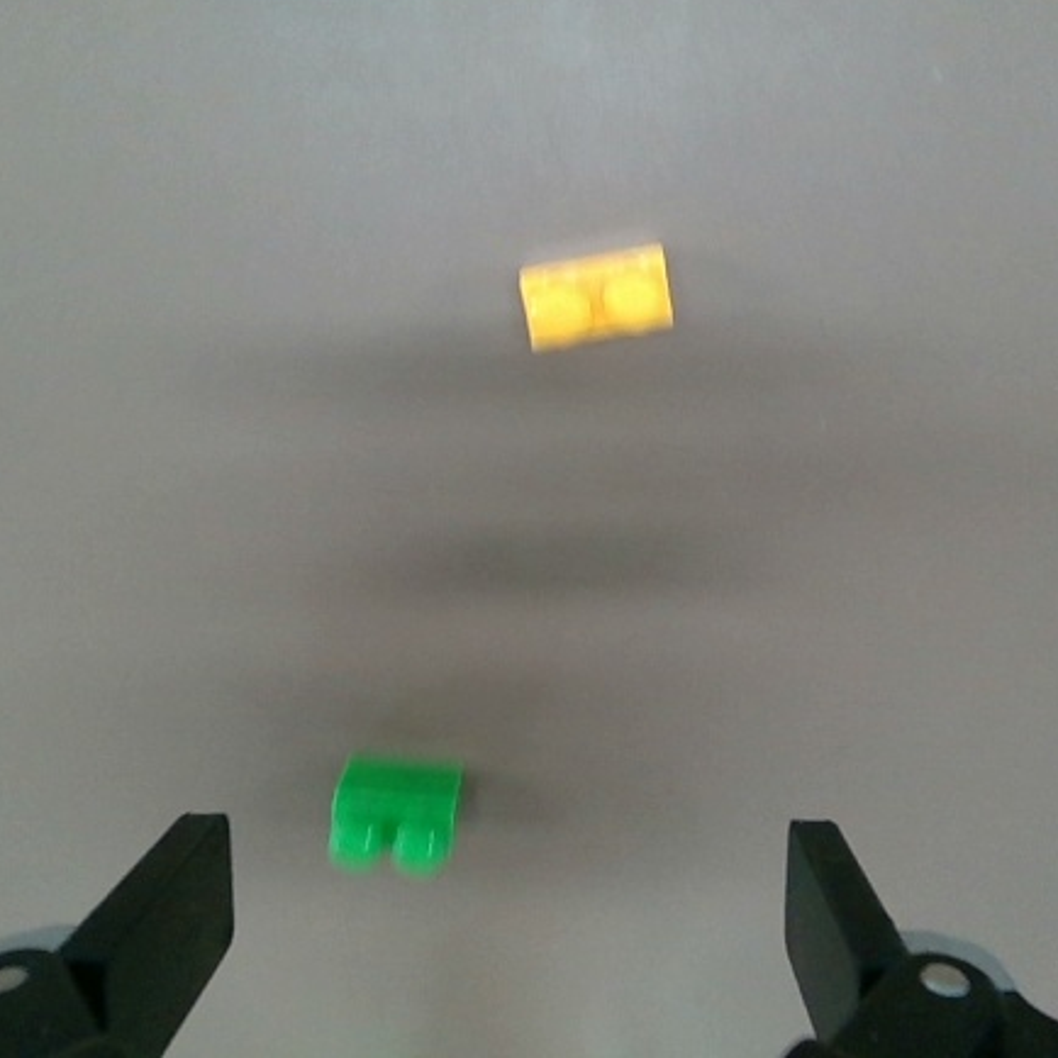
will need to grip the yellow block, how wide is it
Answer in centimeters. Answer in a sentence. It's about 3.6 cm across.
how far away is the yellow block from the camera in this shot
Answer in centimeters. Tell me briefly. 42.2 cm from the camera.
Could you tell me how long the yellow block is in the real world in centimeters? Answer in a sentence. That's around 6.4 cm.
